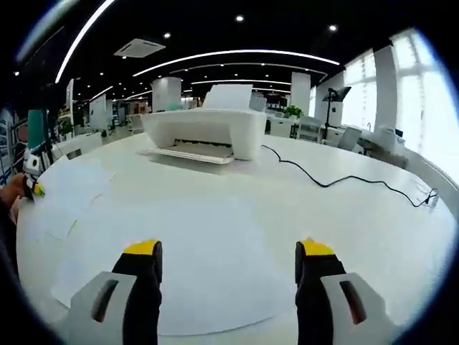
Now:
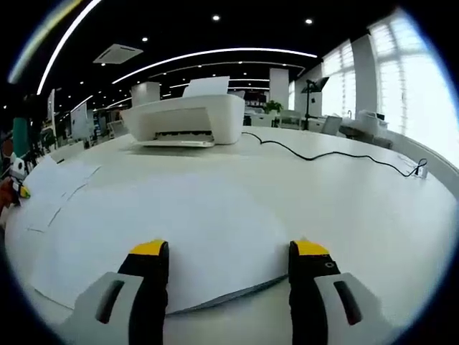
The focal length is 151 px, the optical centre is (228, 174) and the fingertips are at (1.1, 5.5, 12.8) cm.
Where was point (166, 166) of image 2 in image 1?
[184, 183]
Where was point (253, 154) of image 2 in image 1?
[271, 175]
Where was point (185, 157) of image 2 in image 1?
[203, 172]
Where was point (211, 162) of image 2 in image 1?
[228, 181]
